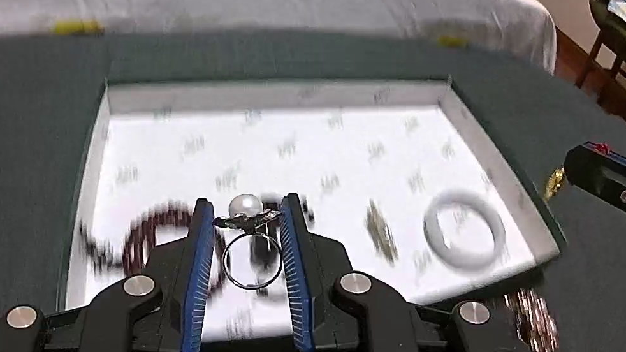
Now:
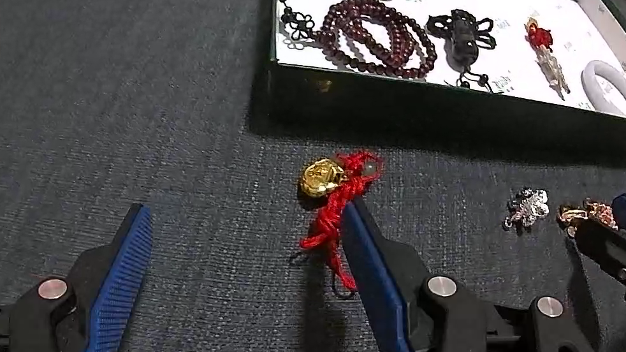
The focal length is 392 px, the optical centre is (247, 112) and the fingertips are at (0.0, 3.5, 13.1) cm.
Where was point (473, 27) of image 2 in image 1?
[276, 219]
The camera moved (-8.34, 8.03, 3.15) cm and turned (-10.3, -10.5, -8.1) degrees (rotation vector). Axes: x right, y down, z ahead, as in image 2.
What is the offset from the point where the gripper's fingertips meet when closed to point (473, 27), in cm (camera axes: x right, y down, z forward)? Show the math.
Match in image 1: (276, 219)
Lens distortion: too large to triangulate
Depth by eye ≈ 21.5 cm
Right of the camera ≈ 14.4 cm
Down from the camera ≈ -5.5 cm
Offset = (right, down, depth) - fingertips = (14.4, -5.5, 21.5) - (0.0, 3.5, 13.1) = (14.4, -9.0, 8.4) cm
Between the fingers? no
